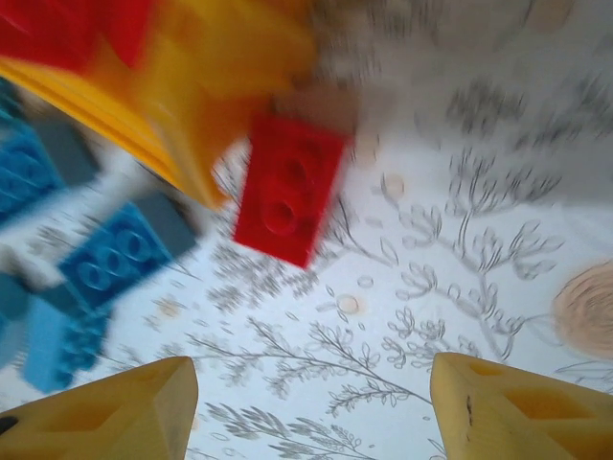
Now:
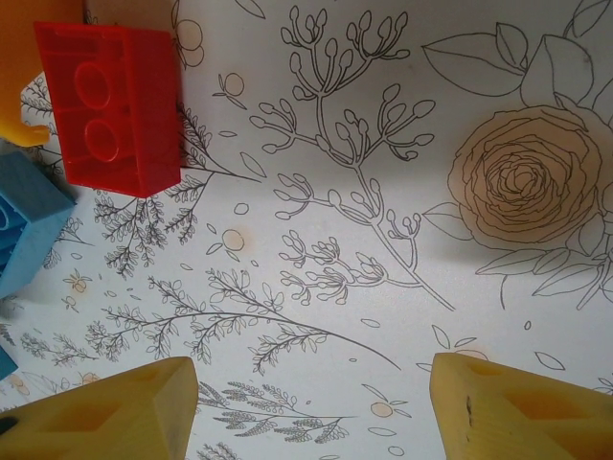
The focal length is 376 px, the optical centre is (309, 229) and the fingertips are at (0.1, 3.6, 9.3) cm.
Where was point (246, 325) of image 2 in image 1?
[334, 374]
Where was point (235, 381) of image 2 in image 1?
[304, 418]
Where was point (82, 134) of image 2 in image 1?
[259, 205]
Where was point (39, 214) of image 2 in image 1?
[178, 251]
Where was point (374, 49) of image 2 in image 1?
[524, 195]
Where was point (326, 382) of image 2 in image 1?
[394, 432]
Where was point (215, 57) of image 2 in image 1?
[384, 164]
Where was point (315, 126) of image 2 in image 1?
[456, 236]
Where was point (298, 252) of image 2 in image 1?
[406, 326]
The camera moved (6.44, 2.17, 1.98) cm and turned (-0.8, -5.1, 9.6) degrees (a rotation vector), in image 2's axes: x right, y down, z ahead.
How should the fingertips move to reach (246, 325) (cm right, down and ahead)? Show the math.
Match in image 1: (334, 374)
Lens distortion: small
Corrected for the turn = (334, 374) rotated by (0.8, 5.1, -9.6) degrees = (391, 361)
Disparity in x = 391 - 246 = 145 px
Pixels from centre = 391 - 309 = 82 px
Depth = (focal length * move right - pixels from centre * move ahead) / disparity = (376 * 6.44 - 82 * 1.98) / 145 = (2421.44 - 162.36) / 145 = 2259.08 / 145 = 15.6 cm
Right of the camera = (x - centre x) * depth / focal length = (246 - 309) * 15.6 / 376 = -2.6 cm
Down from the camera = (y - centre y) * depth / focal length = (325 - 229) * 15.6 / 376 = 4.0 cm
From the fingertips = (right, down, depth) - fingertips = (-2.6, 4.0, 15.6) - (0.1, 3.6, 9.3) = (-2.7, 0.4, 6.3) cm
Between the fingers? no
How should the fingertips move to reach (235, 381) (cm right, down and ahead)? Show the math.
Match in image 1: (304, 418)
Lens distortion: small
Corrected for the turn = (304, 418) rotated by (0.8, 5.1, -9.6) degrees = (368, 408)
Disparity in x = 368 - 235 = 133 px
Pixels from centre = 368 - 309 = 59 px
Depth = (focal length * move right - pixels from centre * move ahead) / disparity = (376 * 6.44 - 59 * 1.98) / 133 = (2421.44 - 116.82) / 133 = 2304.62 / 133 = 17.3 cm
Right of the camera = (x - centre x) * depth / focal length = (235 - 309) * 17.3 / 376 = -3.4 cm
Down from the camera = (y - centre y) * depth / focal length = (381 - 229) * 17.3 / 376 = 7.0 cm
From the fingertips = (right, down, depth) - fingertips = (-3.4, 7.0, 17.3) - (0.1, 3.6, 9.3) = (-3.5, 3.4, 8.0) cm
Between the fingers? no
